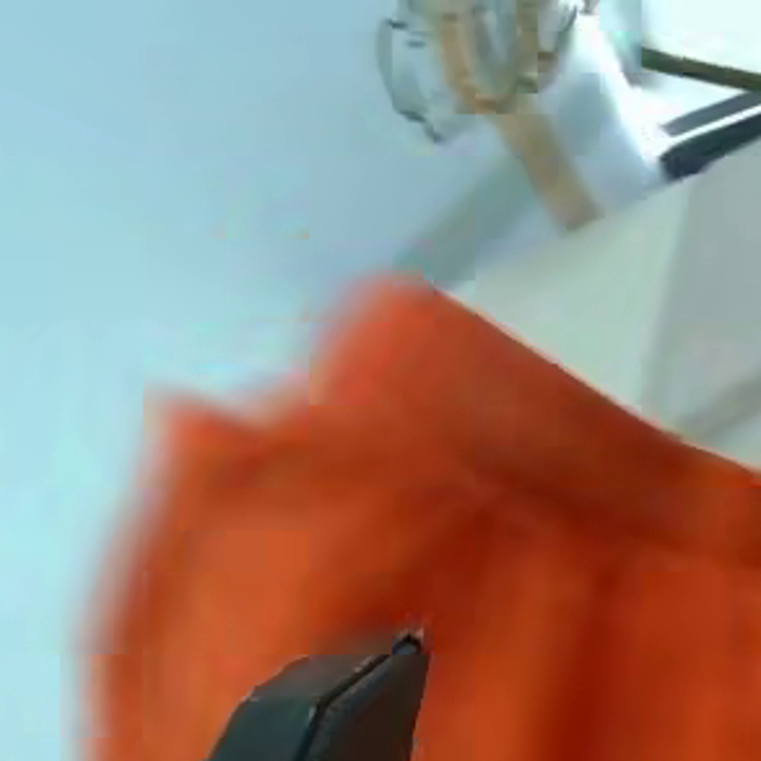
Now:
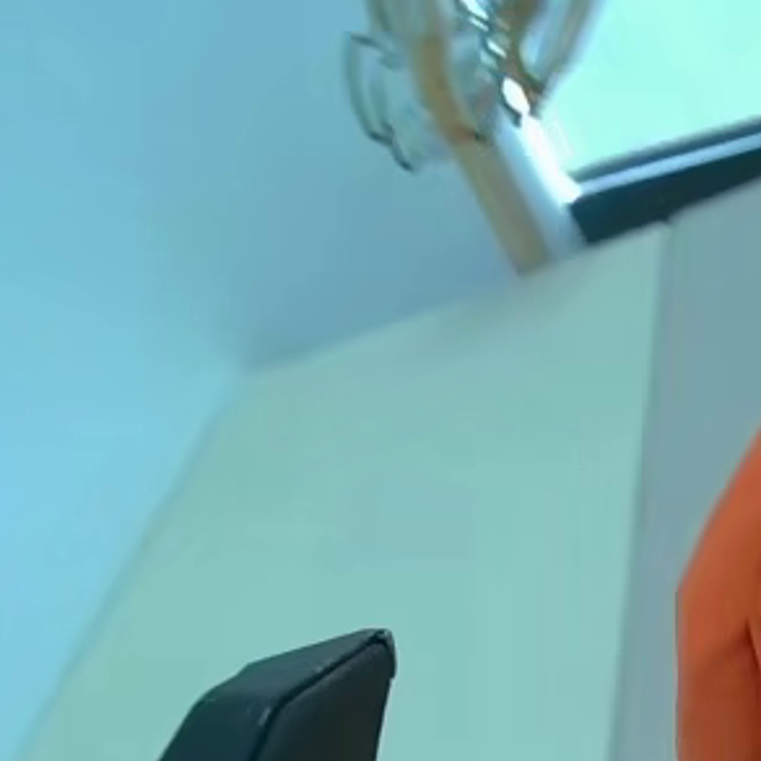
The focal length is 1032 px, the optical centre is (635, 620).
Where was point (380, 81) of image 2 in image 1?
[409, 63]
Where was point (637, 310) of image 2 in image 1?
[658, 260]
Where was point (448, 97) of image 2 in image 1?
[469, 76]
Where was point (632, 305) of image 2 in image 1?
[654, 255]
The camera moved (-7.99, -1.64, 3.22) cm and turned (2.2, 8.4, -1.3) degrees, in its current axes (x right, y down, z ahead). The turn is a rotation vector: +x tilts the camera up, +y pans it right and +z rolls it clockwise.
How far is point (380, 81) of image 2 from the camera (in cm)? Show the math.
Same point in image 1: (409, 63)
Lens distortion: too large to triangulate
Depth by eye ≈ 61.6 cm
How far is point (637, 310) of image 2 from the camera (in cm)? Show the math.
Same point in image 1: (658, 260)
Lens distortion: small
Without the rotation = (658, 260) rotated by (-2.2, -8.4, 1.3) degrees = (514, 301)
Disparity in x = 514 − 637 = -123 px
Pixels from centre = 514 − 635 = -121 px
Depth = (focal length × move right − pixels from centre × move ahead) ÷ disparity = (1032 × (-7.99) − (-121) × 3.22) ÷ (-123) = (-8245.68 − (-389.62)) ÷ (-123) = -7856.06 ÷ (-123) = 63.9 cm
